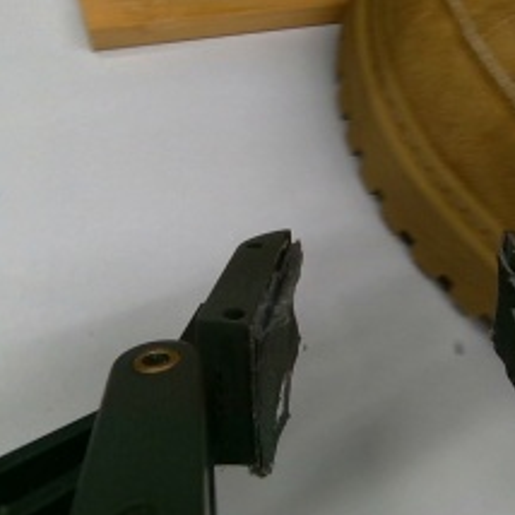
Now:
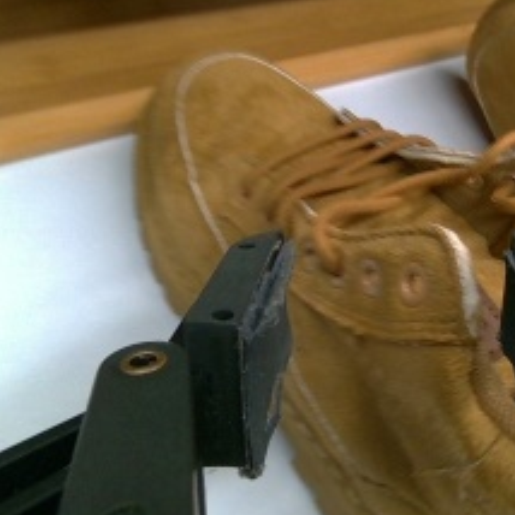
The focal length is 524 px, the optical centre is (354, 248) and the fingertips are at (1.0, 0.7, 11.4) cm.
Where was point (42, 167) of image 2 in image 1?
[229, 48]
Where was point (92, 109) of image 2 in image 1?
out of view
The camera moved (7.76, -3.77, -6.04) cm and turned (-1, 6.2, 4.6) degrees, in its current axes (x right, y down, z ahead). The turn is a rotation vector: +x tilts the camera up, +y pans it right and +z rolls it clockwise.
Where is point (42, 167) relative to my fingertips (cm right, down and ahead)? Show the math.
Match in image 1: (229, 48)
Lens distortion: small
Without the rotation = (229, 48) rotated by (1, -6.2, -4.6) degrees = (149, 44)
Shift in y = 44 - 167 = -123 px
Pixels from centre = 44 - 248 = -204 px
Depth = (focal length * move down - pixels from centre * move ahead) / shift = (524 * (-3.77) - (-204) * (-6.04)) / (-123) = (-1975.48 - 1232.16) / (-123) = -3207.64 / (-123) = 26.1 cm
Right of the camera: about -15.7 cm
Down from the camera: about -4.1 cm
From the fingertips = (right, down, depth) - fingertips = (-15.7, -4.1, 26.1) - (1.0, 0.7, 11.4) = (-16.7, -4.8, 14.7) cm
Would closing now pinch that exact spot? no
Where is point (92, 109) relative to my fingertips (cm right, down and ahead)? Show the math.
Match in image 1: out of view, so can't triangulate
Estimated depth: about 27.6 cm
Right of the camera = (x - centre x) * depth / focal length = (92 - 354) * 27.6 / 524 = -13.8 cm
Down from the camera = (y - centre y) * depth / focal length = (109 - 248) * 27.6 / 524 = -7.3 cm
From the fingertips = (right, down, depth) - fingertips = (-13.8, -7.3, 27.6) - (1.0, 0.7, 11.4) = (-14.8, -8.0, 16.2) cm
Would closing now pinch that exact spot? no
